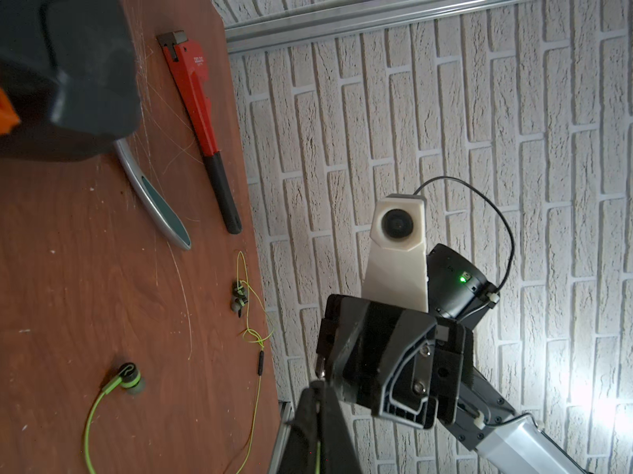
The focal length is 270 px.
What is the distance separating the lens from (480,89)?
49.4 cm

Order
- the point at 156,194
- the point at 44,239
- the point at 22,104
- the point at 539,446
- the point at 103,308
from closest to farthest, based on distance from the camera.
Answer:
the point at 22,104, the point at 44,239, the point at 103,308, the point at 156,194, the point at 539,446

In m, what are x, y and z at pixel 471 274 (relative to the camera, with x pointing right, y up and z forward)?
(0.156, -0.036, 0.264)

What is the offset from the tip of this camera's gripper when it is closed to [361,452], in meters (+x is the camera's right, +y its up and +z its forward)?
(0.107, -0.430, 0.526)

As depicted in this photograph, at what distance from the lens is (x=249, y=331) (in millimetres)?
405

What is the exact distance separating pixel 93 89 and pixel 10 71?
0.025 metres

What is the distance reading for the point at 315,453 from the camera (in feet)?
0.210

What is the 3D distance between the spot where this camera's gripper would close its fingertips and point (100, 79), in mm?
133

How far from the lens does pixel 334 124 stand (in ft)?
1.713

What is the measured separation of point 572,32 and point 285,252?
25.29 inches

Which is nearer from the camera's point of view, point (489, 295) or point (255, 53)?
point (489, 295)

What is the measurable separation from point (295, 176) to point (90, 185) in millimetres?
389

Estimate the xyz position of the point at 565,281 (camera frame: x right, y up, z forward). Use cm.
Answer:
(49.8, -8.4, 52.0)

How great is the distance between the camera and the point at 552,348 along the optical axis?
1.767ft

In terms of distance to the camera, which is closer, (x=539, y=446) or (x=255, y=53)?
(x=539, y=446)

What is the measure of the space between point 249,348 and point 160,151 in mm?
280

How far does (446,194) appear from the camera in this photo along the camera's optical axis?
0.522 m

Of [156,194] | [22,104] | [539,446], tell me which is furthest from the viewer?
[539,446]

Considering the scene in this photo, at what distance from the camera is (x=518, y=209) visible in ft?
1.683

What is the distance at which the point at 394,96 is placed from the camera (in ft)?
1.664

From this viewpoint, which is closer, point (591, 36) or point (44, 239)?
point (44, 239)

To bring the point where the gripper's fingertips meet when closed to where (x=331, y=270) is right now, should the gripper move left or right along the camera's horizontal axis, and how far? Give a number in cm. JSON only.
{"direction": "right", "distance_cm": 3.1}

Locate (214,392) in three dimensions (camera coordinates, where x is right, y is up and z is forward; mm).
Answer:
(-112, -161, 291)

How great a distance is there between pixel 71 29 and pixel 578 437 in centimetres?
93.6

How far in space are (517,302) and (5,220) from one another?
0.703 metres

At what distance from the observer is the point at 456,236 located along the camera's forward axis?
1.738ft

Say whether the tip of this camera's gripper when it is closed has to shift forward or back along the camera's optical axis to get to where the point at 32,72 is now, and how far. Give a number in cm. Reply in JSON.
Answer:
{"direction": "back", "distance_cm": 1.8}
